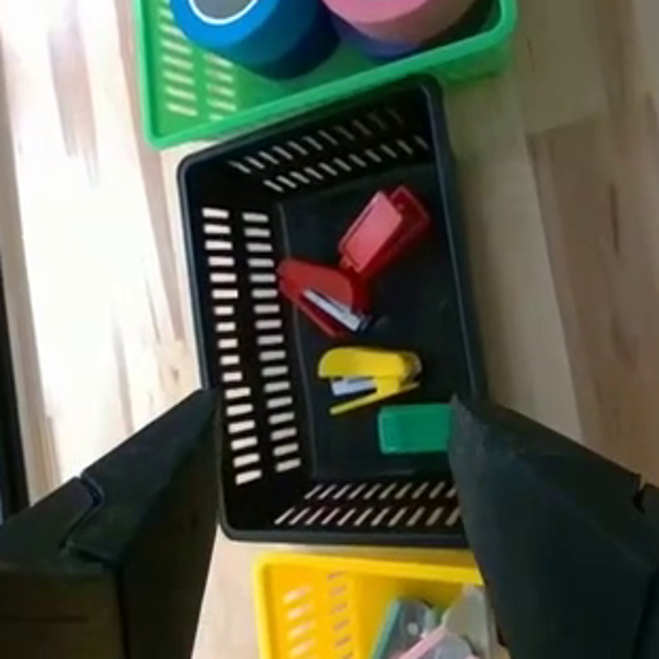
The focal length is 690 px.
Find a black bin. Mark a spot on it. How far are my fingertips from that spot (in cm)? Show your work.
Where the fingertips would meet: at (340, 437), depth ≈ 11.0 cm
Black bin: at (278, 185), depth ≈ 29.8 cm
Ahead = object depth − fingertip depth = 29.8 − 11.0 = 18.8 cm
Right of the fingertips ≈ -0.9 cm
Down from the fingertips ≈ -7.6 cm
Straight-line distance = √(ahead² + right² + down²) = √(18.8² + (-0.9)² + (-7.6)²) = 20.3 cm
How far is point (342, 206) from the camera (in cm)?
29.7
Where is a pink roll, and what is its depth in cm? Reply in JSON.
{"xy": [401, 1], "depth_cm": 23.0}
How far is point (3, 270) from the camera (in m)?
0.43
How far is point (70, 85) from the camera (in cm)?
39.2
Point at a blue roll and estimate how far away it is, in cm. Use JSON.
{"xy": [251, 13], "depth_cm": 26.1}
